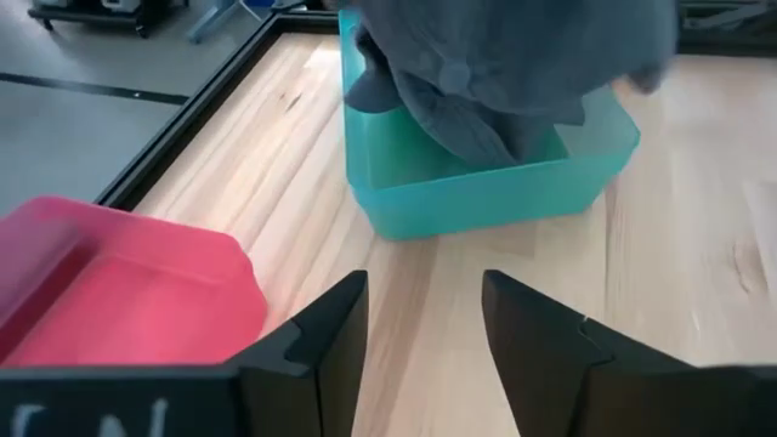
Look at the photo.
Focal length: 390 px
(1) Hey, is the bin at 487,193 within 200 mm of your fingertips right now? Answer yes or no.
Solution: yes
